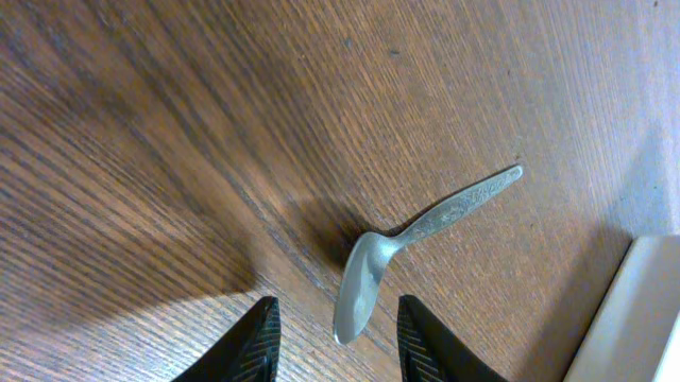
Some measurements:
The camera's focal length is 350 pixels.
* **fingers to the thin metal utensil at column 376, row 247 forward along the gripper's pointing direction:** 4cm
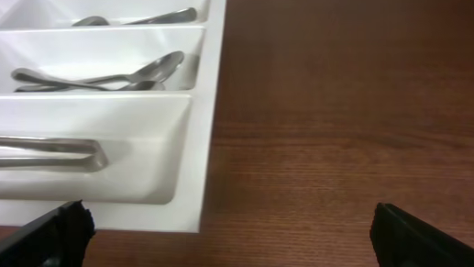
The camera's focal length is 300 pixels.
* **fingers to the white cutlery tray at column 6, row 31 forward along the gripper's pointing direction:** 26cm
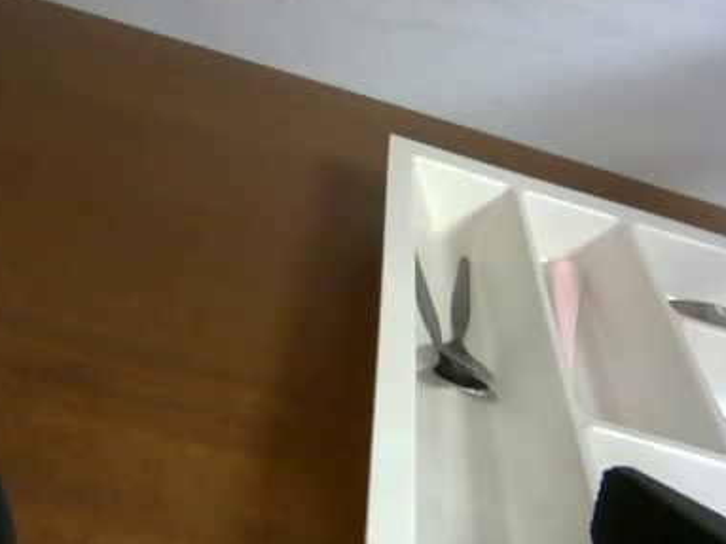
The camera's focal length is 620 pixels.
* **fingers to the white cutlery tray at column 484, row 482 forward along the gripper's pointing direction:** 15cm
